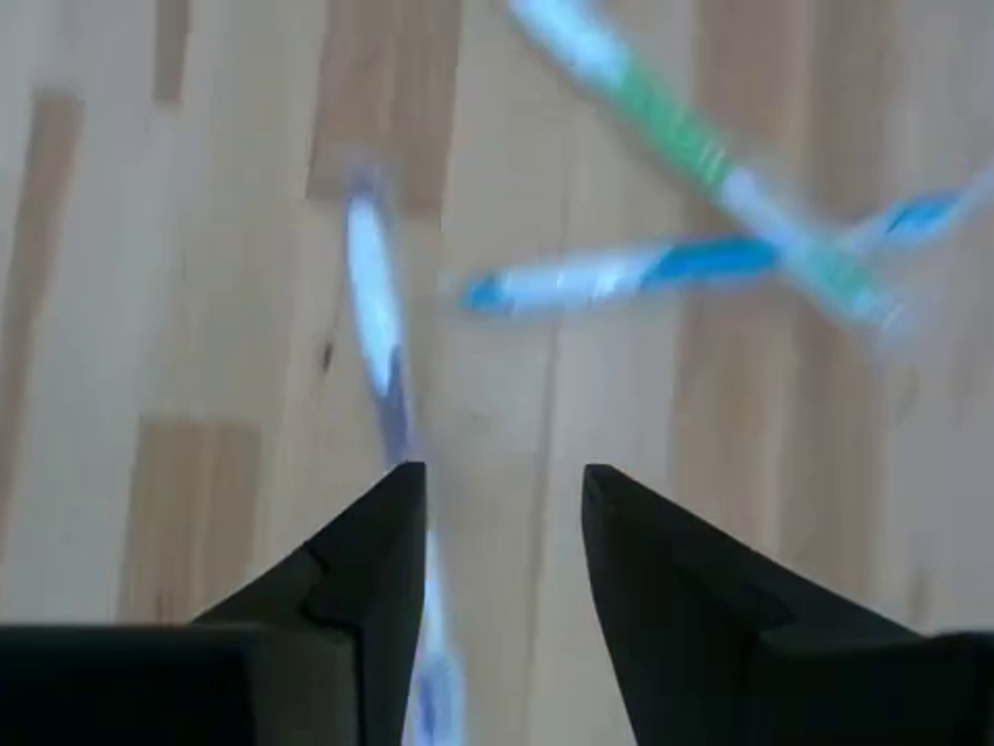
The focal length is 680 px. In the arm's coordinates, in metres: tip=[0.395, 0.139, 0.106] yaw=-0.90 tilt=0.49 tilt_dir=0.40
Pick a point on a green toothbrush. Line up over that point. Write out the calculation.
Green toothbrush: at (688, 144)
Going straight down, the gripper lands at: (421, 469)
Error right in the image ≈ 0.095 m
Error up in the image ≈ 0.117 m
Image right, in the arm's axes = (cos(yaw), sin(yaw)) = (cos(-0.90), sin(-0.90)) = (0.622, -0.783)
Image up, in the arm's axes = (-sin(yaw), cos(yaw)) = (0.783, 0.622)
Move = error right × image right + error up × image up = 0.095 × (0.622, -0.783) + 0.117 × (0.783, 0.622) = (0.151, -0.002) m
Goal = tip + move = (0.395, 0.139) + (0.151, -0.002) = (0.546, 0.137) m
Length of the move = √(0.151² + (-0.002)²) = 0.151 m
Lined up before the move (within 0.02 m)? 0.151 ≥ 0.02, so no
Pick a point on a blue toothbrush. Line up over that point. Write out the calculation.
Blue toothbrush: at (669, 270)
Going straight down, the gripper lands at: (421, 469)
Error right in the image ≈ 0.085 m
Error up in the image ≈ 0.069 m
Image right, in the arm's axes = (cos(yaw), sin(yaw)) = (cos(-0.90), sin(-0.90)) = (0.622, -0.783)
Image up, in the arm's axes = (-sin(yaw), cos(yaw)) = (0.783, 0.622)
Move = error right × image right + error up × image up = 0.085 × (0.622, -0.783) + 0.069 × (0.783, 0.622) = (0.107, -0.024) m
Goal = tip + move = (0.395, 0.139) + (0.107, -0.024) = (0.502, 0.115) m
Length of the move = √(0.107² + (-0.024)²) = 0.110 m
Lined up before the move (within 0.02 m)? 0.110 ≥ 0.02, so no
